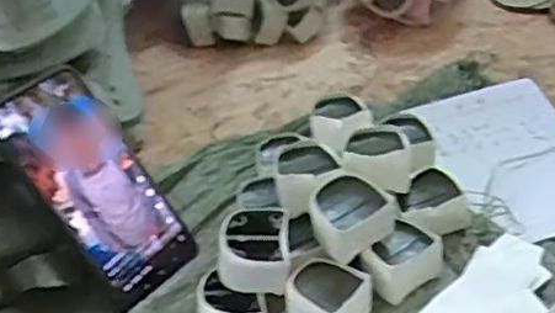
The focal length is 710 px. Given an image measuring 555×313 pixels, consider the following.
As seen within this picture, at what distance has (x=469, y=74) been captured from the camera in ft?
2.095

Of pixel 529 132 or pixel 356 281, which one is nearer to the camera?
pixel 356 281

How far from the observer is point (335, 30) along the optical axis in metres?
0.795

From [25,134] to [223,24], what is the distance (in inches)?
13.93

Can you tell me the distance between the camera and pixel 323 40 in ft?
2.603

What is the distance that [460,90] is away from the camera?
63.8 centimetres

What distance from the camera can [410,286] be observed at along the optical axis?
464mm

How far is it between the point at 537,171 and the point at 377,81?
7.83 inches

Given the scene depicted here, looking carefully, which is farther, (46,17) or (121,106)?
(121,106)

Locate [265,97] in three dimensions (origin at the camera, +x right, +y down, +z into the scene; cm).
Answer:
(-1.2, -5.7, 69.5)

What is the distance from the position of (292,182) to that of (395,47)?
1.045 ft

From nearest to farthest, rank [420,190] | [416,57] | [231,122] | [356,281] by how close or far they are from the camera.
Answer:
[356,281], [420,190], [231,122], [416,57]

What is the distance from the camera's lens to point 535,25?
2.503 feet

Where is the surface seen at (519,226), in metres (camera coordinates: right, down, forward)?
(0.170, 0.049, 0.492)

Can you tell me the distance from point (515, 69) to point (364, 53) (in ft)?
0.505

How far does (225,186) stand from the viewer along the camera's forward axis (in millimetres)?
577

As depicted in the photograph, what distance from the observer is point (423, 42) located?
0.763 meters

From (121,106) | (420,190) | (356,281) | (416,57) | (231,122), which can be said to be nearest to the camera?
(356,281)

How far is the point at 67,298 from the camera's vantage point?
0.474 meters

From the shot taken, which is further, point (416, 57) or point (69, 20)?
point (416, 57)

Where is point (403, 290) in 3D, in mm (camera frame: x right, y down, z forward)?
(83, 88, 463)

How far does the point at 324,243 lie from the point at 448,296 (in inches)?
3.46
